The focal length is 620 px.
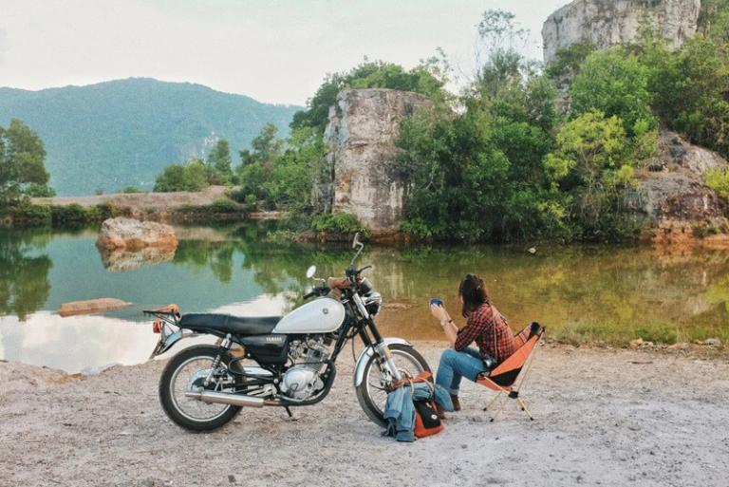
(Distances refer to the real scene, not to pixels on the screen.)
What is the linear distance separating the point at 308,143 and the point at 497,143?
39.7 feet

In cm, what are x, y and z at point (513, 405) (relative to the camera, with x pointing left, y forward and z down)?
(-142, 595, 155)

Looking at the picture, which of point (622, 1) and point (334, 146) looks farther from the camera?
point (622, 1)

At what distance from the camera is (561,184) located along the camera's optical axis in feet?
104

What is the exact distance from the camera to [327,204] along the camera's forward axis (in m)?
35.5

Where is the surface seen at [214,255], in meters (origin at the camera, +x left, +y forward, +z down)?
(6.82, 28.16, 0.56)

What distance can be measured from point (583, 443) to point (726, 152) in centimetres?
3611

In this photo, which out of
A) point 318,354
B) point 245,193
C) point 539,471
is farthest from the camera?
point 245,193

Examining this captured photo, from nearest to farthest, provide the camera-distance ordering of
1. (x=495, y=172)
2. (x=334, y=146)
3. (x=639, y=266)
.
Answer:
(x=639, y=266)
(x=495, y=172)
(x=334, y=146)

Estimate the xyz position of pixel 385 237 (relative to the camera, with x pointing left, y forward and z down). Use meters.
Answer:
(-1.14, 33.06, -0.30)

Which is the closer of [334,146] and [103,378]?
[103,378]

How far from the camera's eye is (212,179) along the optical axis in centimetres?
7869

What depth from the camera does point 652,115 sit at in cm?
3231

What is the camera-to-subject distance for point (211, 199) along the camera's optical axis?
6419 cm

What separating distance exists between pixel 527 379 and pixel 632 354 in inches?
94.2

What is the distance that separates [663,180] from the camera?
30.8 metres

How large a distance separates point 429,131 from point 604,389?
86.4ft

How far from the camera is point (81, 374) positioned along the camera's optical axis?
8727 millimetres

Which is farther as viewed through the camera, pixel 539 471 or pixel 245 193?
pixel 245 193

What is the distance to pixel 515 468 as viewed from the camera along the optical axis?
13.7ft

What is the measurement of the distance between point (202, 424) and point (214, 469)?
2.83ft

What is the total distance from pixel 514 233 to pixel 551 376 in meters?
25.1

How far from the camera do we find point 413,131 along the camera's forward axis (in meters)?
31.9
